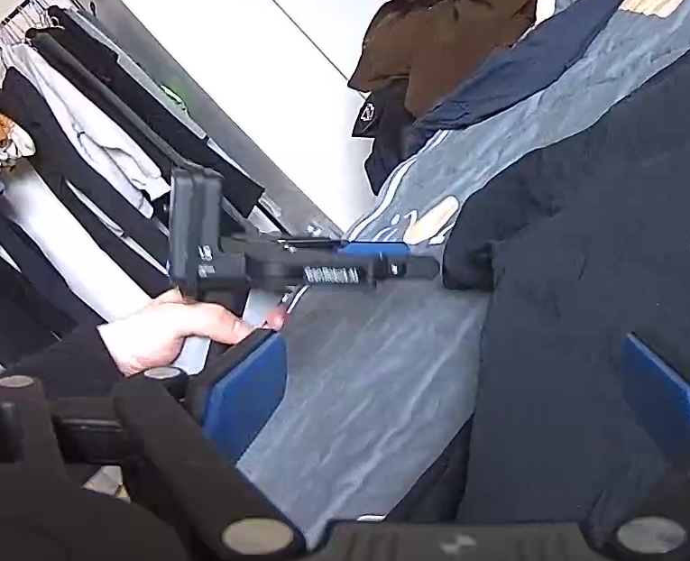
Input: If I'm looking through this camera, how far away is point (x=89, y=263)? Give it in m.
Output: Estimated at 2.308 m.
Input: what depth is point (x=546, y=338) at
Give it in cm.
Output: 38.3 cm, roughly.
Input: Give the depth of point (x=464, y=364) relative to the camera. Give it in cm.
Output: Depth: 44.7 cm.
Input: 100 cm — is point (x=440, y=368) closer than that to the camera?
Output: Yes
